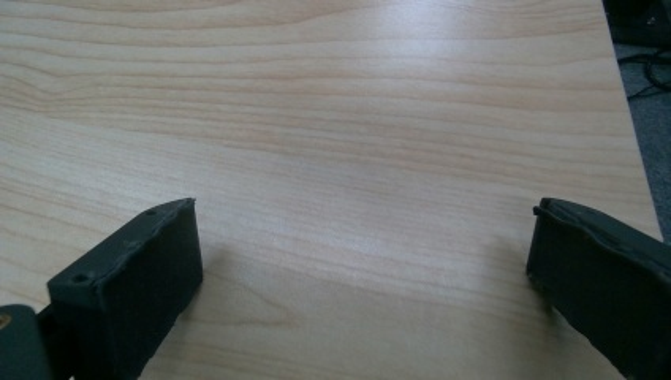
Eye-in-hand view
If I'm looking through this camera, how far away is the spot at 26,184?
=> 11.0 centimetres
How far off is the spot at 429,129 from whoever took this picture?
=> 11.9 centimetres
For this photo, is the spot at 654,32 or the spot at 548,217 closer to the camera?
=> the spot at 548,217
